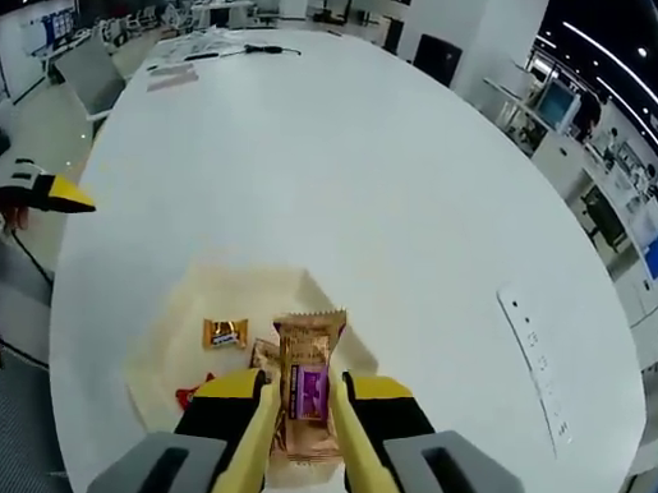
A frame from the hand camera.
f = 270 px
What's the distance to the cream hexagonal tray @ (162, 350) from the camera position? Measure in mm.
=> I'd estimate 200 millimeters.
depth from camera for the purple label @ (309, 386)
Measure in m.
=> It's about 0.113 meters away.
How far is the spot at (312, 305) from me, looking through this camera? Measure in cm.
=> About 25.2 centimeters.
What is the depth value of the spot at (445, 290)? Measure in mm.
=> 316 millimeters.
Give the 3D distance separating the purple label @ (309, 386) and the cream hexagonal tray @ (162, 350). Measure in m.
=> It comes to 0.170 meters.
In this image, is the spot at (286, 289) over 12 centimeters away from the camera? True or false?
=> True.
